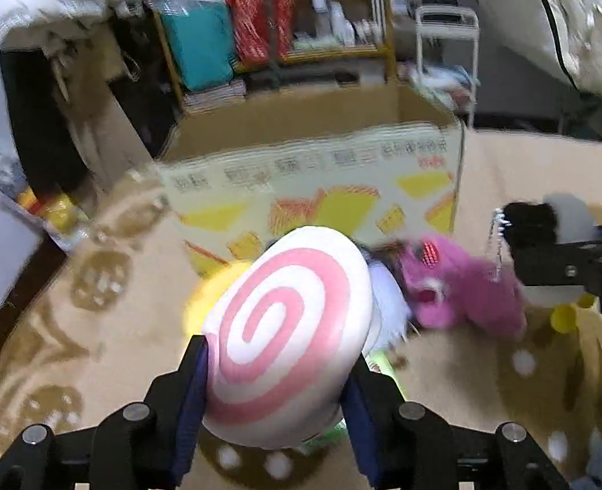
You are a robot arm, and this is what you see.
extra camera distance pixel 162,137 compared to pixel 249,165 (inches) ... 33.4
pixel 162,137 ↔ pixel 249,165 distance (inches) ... 39.4
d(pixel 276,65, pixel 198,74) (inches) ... 9.3
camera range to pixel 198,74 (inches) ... 36.4
